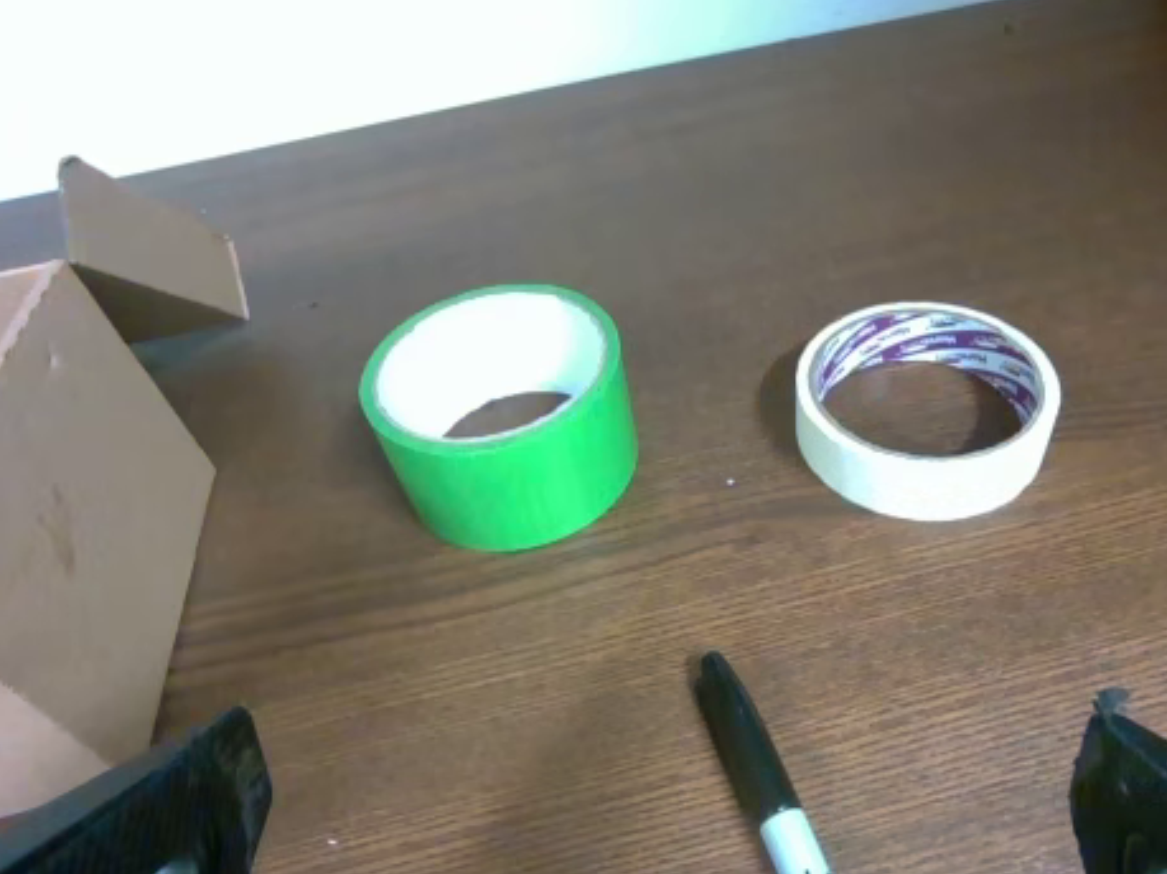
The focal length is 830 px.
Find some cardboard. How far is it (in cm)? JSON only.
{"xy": [36, 466], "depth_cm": 23.2}
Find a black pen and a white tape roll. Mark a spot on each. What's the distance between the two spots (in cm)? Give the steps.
Black pen: at (748, 758), depth ≈ 21.6 cm
White tape roll: at (929, 489), depth ≈ 27.0 cm
Difference across the image ≈ 9.3 cm
Depth difference = 27.0 − 21.6 = 5.4 cm
Total distance = √(difference across the image² + depth difference²) = √(9.3² + 5.4²) = 10.8 cm
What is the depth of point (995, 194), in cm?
41.7
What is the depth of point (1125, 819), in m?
0.08
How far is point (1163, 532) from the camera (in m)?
0.27
